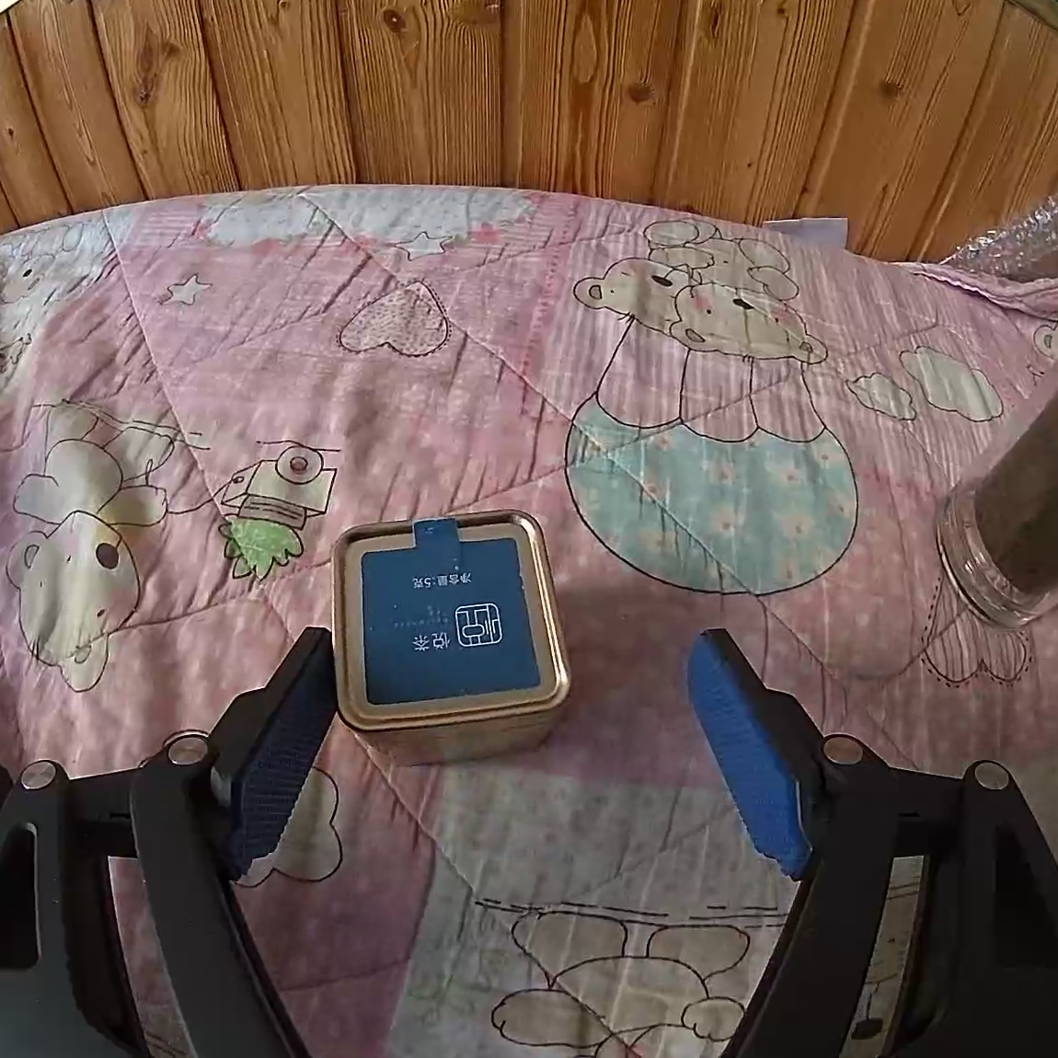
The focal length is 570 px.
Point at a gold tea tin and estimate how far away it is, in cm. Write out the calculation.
Location: (451, 661)
Edges: (335, 650), (558, 627)
Size in the image = √((558 − 335)² + (650 − 627)²) = 224 px
True size ≈ 4.6 cm
Distance = focal length × true size / size in the image = 570 × 4.6 / 224 = 11.7 cm
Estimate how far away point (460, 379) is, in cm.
21.2
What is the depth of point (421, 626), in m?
0.112
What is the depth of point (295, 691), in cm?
9.2
